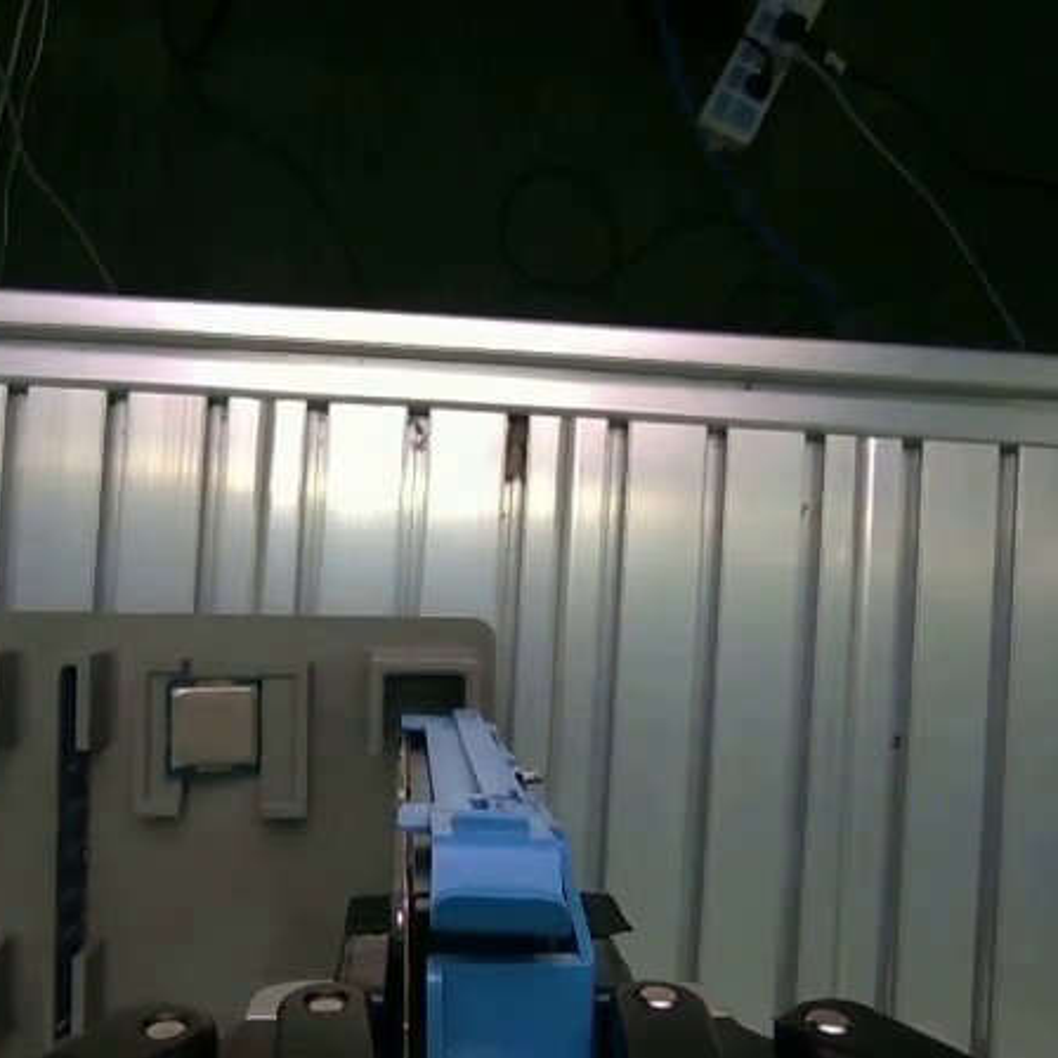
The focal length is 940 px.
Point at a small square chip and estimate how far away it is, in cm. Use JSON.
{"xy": [216, 728], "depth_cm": 35.2}
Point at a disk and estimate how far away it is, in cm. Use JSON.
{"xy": [485, 924], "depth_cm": 12.0}
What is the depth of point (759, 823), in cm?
37.4
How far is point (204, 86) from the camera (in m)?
1.220
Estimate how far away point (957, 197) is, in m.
1.241
